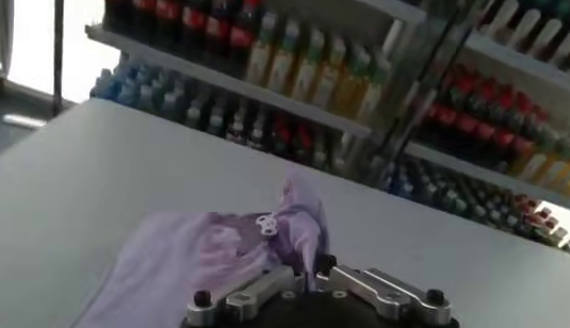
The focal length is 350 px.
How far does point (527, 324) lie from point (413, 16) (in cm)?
80.7

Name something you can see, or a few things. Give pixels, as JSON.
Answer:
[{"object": "T-shirt", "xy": [211, 256]}]

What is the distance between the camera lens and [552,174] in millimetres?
1200

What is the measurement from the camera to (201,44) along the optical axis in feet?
3.422

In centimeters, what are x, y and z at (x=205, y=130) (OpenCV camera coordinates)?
(-26.2, -10.9, 115.7)

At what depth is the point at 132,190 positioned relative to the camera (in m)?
0.410

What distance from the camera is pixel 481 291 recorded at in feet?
1.587

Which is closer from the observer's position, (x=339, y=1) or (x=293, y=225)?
(x=293, y=225)

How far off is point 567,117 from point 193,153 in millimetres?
1641

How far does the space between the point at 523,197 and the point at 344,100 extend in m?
0.939

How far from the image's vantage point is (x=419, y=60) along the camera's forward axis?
966 mm

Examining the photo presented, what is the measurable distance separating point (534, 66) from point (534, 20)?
128mm

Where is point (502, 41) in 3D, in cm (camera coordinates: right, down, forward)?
(64.6, -36.5, 104.7)

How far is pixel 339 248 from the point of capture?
454 mm

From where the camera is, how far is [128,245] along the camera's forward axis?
342mm

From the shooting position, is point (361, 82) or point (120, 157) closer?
point (120, 157)

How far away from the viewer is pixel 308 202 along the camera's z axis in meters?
0.270
